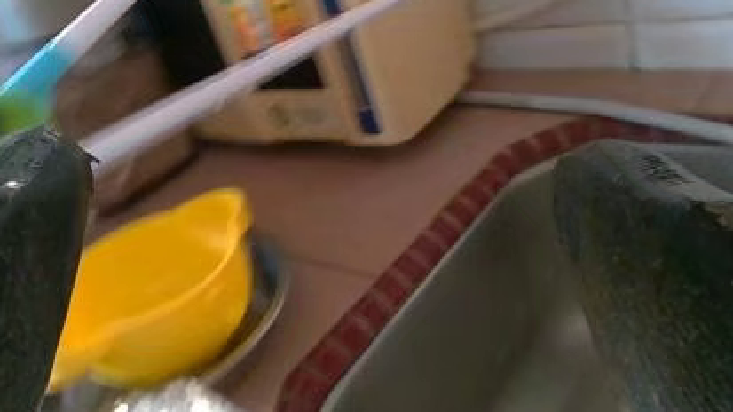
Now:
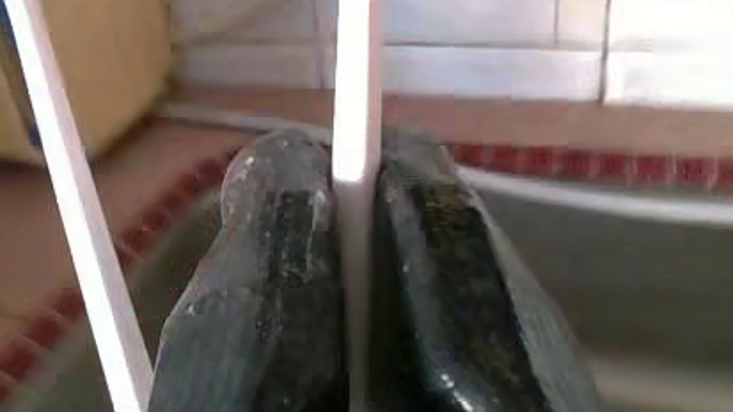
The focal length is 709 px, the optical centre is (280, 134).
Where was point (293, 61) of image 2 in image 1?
[603, 42]
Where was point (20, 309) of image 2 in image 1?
[361, 267]
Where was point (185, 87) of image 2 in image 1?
[488, 74]
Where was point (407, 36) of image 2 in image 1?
out of view
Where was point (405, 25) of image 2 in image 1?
out of view
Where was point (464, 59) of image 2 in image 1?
out of view
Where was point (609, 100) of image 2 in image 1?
out of view
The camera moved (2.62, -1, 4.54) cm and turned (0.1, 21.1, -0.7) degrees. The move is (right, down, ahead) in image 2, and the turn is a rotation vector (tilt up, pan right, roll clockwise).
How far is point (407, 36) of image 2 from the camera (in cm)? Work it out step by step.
Match in image 1: out of view, so can't triangulate
Depth by eye ~ 48.3 cm
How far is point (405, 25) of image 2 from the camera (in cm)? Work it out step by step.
Match in image 1: out of view, so can't triangulate
Depth by eye ~ 48.0 cm
